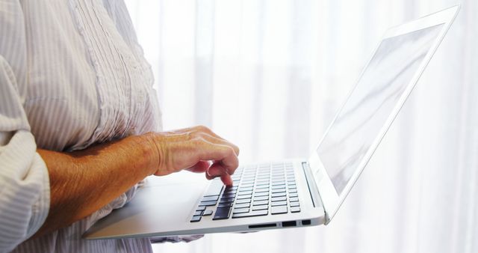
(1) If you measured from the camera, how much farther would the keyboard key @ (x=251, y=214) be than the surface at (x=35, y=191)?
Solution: Around 104 millimetres.
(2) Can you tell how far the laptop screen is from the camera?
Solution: Around 682 millimetres.
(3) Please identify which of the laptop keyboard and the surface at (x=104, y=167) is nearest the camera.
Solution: The surface at (x=104, y=167).
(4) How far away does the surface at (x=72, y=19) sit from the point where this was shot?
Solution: Around 514 millimetres.
